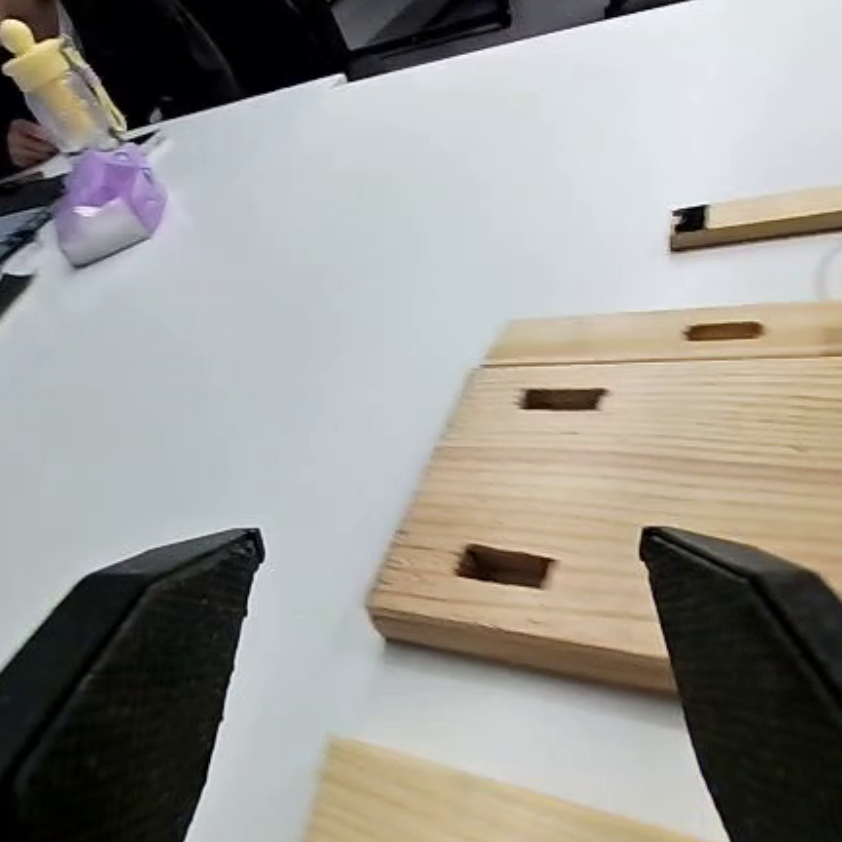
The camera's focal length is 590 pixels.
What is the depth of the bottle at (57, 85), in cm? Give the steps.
True span ≈ 8.5 cm
Endpoints: (29, 105), (87, 65)
Apparent span = sqrt((87 - 29)^2 + (105 - 65)^2) = 70 px
Depth = focal length * true span / apparent span = 590 * 8.5 / 70 = 71.6 cm
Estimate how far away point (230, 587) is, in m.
0.088
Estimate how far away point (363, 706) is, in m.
0.222
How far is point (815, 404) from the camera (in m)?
0.217
